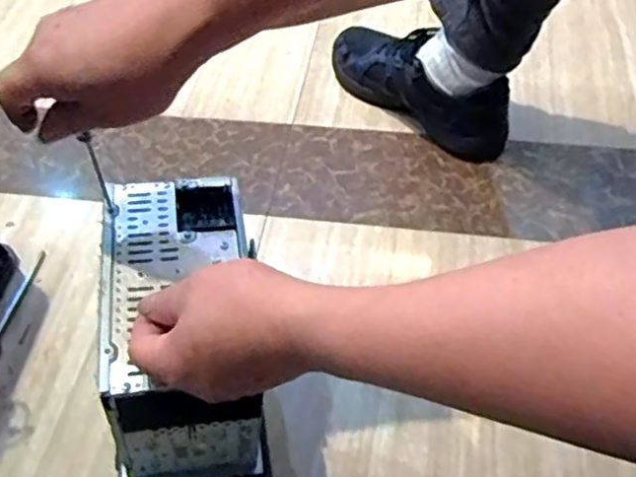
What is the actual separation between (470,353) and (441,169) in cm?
53.5

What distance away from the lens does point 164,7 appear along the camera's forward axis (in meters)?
0.357

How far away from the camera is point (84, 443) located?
607 millimetres

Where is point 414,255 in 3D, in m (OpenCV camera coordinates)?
(0.104, 0.018, 0.701)

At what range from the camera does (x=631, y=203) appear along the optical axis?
71.9 centimetres

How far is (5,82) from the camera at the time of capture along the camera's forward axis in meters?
0.380

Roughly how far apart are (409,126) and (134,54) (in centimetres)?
51.4

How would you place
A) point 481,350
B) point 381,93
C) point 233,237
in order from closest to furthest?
point 481,350
point 233,237
point 381,93

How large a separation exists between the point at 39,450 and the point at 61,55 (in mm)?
399

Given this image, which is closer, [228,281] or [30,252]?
[228,281]

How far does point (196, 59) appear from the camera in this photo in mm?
370

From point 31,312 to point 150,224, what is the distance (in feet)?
0.925

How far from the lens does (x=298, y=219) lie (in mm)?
745

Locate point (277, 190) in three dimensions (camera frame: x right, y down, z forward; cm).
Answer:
(-4.8, -5.7, 77.2)

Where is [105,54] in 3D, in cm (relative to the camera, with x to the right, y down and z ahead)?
(-11.5, -10.0, 35.3)

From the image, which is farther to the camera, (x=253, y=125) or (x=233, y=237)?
(x=253, y=125)

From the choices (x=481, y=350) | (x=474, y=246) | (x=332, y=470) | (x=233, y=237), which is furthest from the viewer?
(x=474, y=246)

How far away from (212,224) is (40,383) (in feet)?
0.923

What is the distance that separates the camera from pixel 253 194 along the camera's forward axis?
77.0cm

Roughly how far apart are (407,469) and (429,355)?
0.327 meters

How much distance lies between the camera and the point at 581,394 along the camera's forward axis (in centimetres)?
23.5

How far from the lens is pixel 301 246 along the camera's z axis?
716 millimetres
